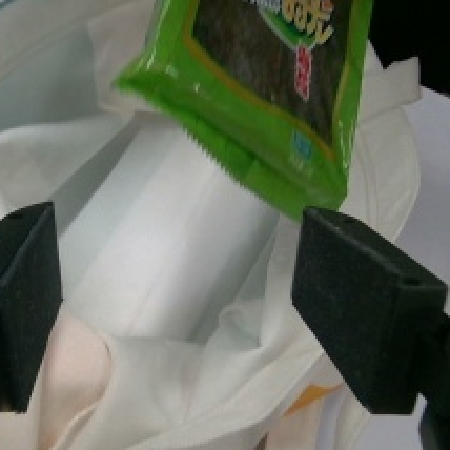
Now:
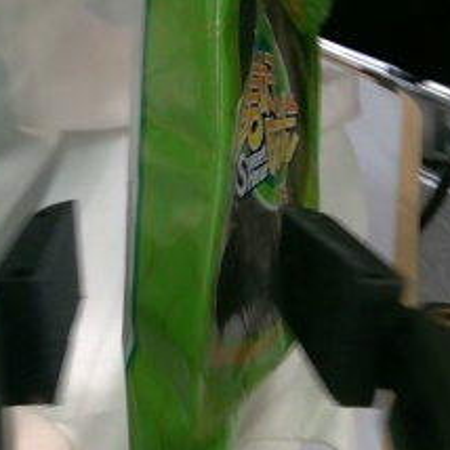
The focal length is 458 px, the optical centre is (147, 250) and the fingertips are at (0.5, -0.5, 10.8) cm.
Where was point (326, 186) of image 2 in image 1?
[369, 164]
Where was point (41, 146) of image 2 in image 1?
[116, 120]
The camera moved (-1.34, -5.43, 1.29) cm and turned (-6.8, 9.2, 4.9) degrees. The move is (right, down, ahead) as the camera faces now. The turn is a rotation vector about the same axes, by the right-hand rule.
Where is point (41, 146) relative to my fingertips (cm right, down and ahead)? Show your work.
Same point in image 1: (116, 120)
Lens distortion: small
Corrected for the turn = (116, 120) rotated by (6.8, -9.2, -4.9) degrees = (23, 61)
Disparity in y = 61 - 146 = -85 px
Pixels from centre = 61 - 250 = -189 px
Depth = (focal length * move down - pixels from centre * move ahead) / disparity = (458 * (-5.43) - (-189) * 1.29) / (-85) = (-2486.94 - (-243.81)) / (-85) = -2243.13 / (-85) = 26.4 cm
Right of the camera = (x - centre x) * depth / focal length = (41 - 147) * 26.4 / 458 = -6.1 cm
Down from the camera = (y - centre y) * depth / focal length = (146 - 250) * 26.4 / 458 = -6.0 cm
Offset = (right, down, depth) - fingertips = (-6.1, -6.0, 26.4) - (0.5, -0.5, 10.8) = (-6.6, -5.5, 15.6) cm
Is that point where the fingertips would close? no
